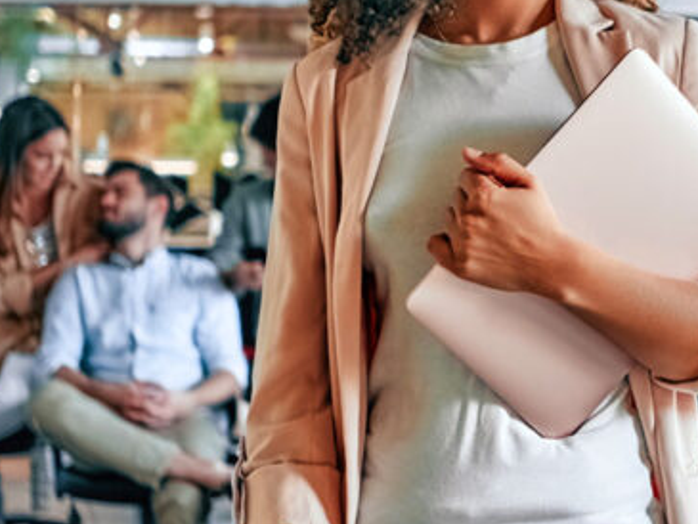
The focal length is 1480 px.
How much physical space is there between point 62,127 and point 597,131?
11.4 feet

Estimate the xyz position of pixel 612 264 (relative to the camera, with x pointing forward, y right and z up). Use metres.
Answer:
(1.01, 0.18, 0.00)

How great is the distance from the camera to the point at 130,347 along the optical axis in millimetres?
4050

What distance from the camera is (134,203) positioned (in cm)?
408

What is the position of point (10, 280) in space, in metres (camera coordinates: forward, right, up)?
(4.29, -0.92, -0.05)

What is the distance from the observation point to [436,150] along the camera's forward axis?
1.11 metres

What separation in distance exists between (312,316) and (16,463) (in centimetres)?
738

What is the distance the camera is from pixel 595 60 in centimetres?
111

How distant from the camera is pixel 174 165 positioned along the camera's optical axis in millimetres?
17229

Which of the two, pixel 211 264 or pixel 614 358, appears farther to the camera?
pixel 211 264

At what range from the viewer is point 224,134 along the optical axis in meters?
17.5

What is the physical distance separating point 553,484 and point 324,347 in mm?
209

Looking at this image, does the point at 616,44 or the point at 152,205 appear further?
the point at 152,205

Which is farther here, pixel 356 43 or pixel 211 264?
pixel 211 264

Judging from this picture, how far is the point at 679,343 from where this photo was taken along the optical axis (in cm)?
99

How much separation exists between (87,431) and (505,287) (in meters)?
2.92

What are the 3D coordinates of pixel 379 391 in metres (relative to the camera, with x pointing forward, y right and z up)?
(1.11, 0.02, -0.10)

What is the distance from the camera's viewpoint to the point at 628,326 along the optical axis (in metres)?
1.00

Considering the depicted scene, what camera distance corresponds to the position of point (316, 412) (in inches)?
44.1

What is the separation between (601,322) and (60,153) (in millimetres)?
3533

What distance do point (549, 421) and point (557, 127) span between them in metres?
0.23
